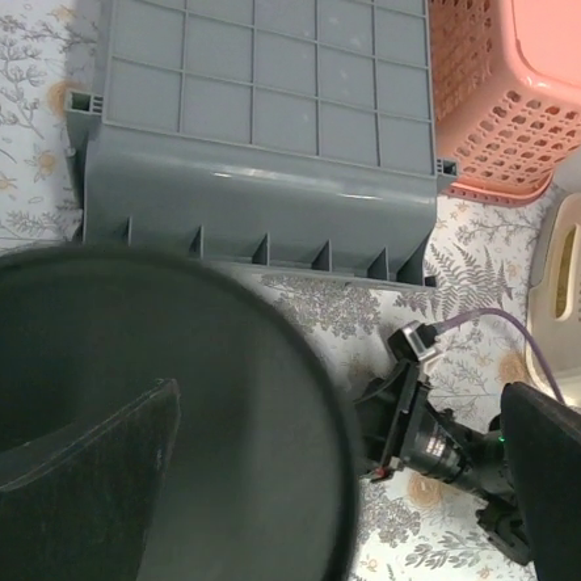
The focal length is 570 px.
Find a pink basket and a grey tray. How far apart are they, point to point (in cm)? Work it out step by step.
Pink basket: pixel (529, 55), depth ≈ 50.8 cm
Grey tray: pixel (251, 130), depth ≈ 40.3 cm
Offset in the image plane ≈ 25.5 cm
Depth offset = 50.8 - 40.3 = 10.5 cm
Total distance = √(offset in the image plane² + depth offset²) = √(25.5² + 10.5²) = 27.6 cm
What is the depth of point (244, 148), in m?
0.40
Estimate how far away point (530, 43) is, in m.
0.51
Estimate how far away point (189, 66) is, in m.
0.40
